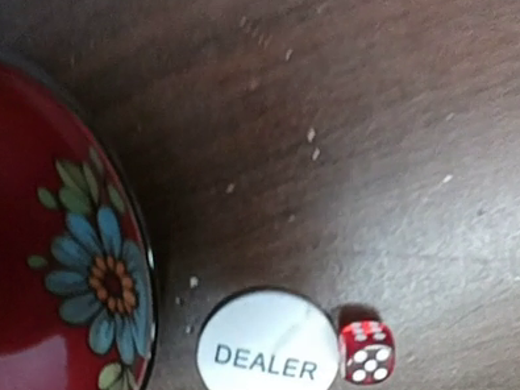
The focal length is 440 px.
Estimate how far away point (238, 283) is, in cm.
14.1
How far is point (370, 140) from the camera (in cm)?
12.5
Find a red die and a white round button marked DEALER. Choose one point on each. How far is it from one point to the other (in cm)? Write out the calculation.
Red die: pixel (366, 343), depth: about 13.1 cm
White round button marked DEALER: pixel (267, 356), depth: about 14.5 cm
Offset across the image: about 3.0 cm
Depth offset = 14.5 - 13.1 = 1.4 cm
Straight-line distance = sqrt(offset across the image^2 + depth offset^2) = sqrt(3.0^2 + 1.4^2) = 3.3 cm
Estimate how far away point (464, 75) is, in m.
0.117
